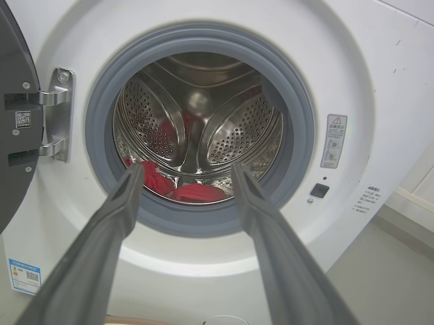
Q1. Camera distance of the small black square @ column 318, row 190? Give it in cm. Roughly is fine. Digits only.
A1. 37

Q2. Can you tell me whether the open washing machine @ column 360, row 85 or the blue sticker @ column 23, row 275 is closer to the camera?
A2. open washing machine

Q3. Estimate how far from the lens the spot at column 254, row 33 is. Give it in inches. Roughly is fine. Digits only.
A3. 11

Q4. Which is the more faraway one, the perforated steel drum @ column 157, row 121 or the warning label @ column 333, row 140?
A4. perforated steel drum

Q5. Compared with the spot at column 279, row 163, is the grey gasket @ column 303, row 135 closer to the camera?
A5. yes

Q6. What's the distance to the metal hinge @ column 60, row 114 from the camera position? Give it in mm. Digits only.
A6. 291

